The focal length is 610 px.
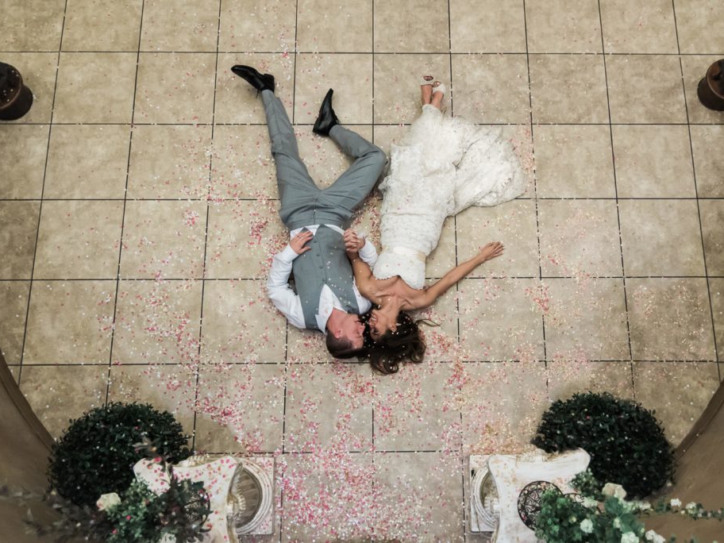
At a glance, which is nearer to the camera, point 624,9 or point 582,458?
point 582,458

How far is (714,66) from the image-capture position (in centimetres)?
342

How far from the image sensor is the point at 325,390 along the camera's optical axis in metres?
3.23

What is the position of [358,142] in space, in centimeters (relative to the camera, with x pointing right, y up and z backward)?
(-2, 70, -331)

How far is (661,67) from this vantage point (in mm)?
3569

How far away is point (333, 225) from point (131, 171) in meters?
1.23

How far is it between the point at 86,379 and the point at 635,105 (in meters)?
3.42

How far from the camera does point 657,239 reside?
133 inches

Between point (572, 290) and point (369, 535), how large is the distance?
1672mm

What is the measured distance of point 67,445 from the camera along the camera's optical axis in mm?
2667

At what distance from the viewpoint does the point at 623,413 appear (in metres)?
2.69

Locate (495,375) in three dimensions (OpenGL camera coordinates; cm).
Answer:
(71, -56, -323)

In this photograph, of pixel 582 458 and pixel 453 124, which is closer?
pixel 582 458

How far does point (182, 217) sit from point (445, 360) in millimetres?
1644

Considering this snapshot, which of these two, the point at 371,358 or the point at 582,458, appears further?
the point at 371,358

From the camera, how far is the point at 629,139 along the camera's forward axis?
3484 mm

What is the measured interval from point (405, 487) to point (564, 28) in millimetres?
2789

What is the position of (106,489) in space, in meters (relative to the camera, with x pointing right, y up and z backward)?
(-1.08, -0.92, -2.62)

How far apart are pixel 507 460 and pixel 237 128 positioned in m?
2.29

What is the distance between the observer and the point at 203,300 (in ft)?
10.9

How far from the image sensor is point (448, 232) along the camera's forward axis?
3.37m
